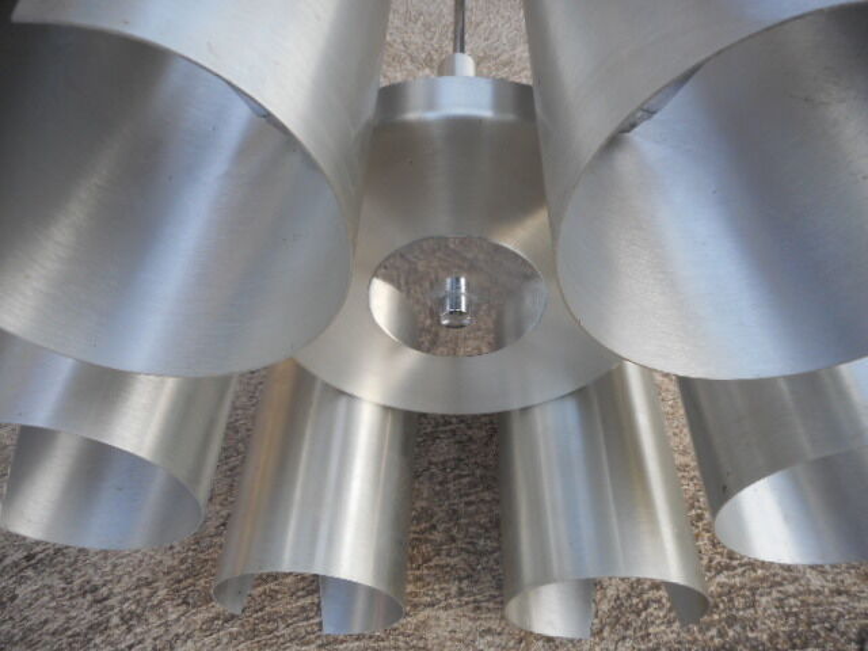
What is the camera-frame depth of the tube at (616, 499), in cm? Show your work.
Opposite edges: (590, 383), (589, 634)
True size across the line of sight ≈ 15.3 cm
Size in pixels = sqrt((590 - 589)^2 + (634 - 383)^2) = 251 px
Focal length ≈ 630 px
Distance from the camera = focal length * true size / size in pixels = 630 * 15.3 / 251 = 38.4 cm
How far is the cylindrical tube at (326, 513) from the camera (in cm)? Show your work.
Opposite edges: (324, 382), (324, 632)
True size across the line of sight ≈ 15.6 cm
Size in pixels = 632 - 382 = 250 px
Distance from the camera = focal length * true size / size in pixels = 630 * 15.6 / 250 = 39.3 cm
